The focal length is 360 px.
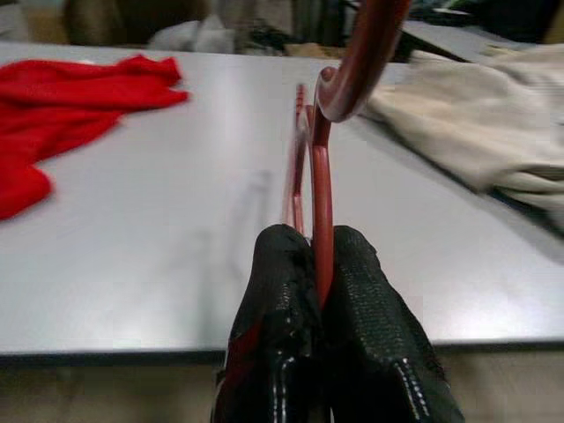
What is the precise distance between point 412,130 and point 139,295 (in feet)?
1.032

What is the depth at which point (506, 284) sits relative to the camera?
0.787 feet

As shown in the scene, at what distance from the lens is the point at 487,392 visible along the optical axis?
2.862 feet

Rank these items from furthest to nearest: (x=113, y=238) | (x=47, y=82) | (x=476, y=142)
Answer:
(x=47, y=82)
(x=476, y=142)
(x=113, y=238)

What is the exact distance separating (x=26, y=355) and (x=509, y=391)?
3.431 feet

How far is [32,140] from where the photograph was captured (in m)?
0.350

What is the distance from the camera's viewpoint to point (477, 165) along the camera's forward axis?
327 millimetres

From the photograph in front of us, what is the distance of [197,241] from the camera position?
0.833 feet

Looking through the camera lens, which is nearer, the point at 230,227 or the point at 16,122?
the point at 230,227

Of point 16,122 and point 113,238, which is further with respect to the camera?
point 16,122

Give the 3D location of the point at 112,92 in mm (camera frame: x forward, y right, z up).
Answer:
(460, -218, 151)

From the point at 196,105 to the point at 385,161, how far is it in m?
0.258

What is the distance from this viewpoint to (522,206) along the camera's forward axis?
1.048ft

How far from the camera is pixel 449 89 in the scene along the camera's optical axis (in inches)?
18.61

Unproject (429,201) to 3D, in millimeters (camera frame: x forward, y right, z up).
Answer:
(316, 131, 7)

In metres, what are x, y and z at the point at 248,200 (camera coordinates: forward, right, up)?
(0.300, -0.028, 0.007)

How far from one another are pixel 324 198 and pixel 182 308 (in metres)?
0.158

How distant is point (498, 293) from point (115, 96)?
459mm

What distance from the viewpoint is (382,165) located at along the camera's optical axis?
366mm

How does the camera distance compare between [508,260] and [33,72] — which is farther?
[33,72]

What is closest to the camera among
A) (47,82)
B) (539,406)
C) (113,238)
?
(113,238)

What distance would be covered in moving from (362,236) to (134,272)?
184 millimetres

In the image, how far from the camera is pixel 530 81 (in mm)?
416
